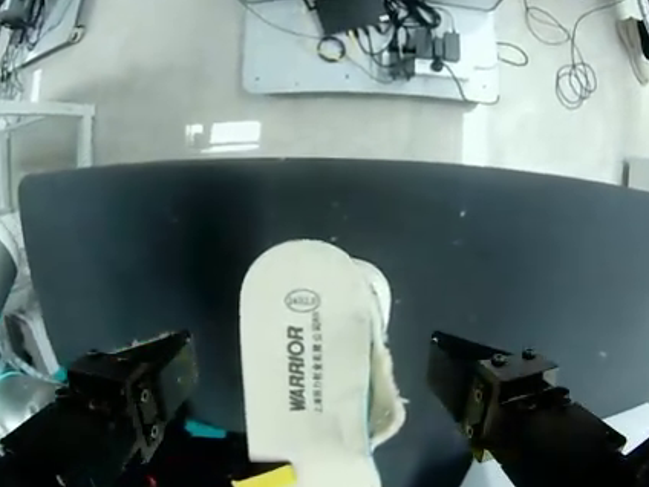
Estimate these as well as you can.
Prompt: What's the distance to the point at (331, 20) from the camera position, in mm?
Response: Somewhere near 784 mm.

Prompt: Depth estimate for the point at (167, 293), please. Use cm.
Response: Estimated at 35.8 cm.

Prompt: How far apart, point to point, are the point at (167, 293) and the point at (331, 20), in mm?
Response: ~857 mm

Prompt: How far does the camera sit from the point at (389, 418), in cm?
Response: Approximately 24.7 cm.

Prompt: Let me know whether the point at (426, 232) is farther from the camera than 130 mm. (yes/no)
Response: Yes.

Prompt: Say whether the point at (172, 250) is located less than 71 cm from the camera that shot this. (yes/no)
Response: Yes.

